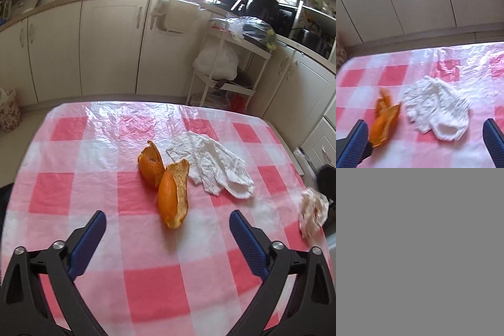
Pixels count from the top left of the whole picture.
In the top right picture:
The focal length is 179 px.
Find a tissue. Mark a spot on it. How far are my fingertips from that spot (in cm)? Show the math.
Where the fingertips would meet: at (426, 125), depth ≈ 12.9 cm
Tissue: at (437, 111), depth ≈ 26.9 cm
Ahead = object depth − fingertip depth = 26.9 − 12.9 = 14.0 cm
Right of the fingertips ≈ 1.7 cm
Down from the fingertips ≈ 1.7 cm
Distance = √(ahead² + right² + down²) = √(14.0² + 1.7² + 1.7²) = 14.2 cm
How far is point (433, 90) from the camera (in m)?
0.30
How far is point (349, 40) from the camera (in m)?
1.36
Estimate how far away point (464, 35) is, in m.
1.16
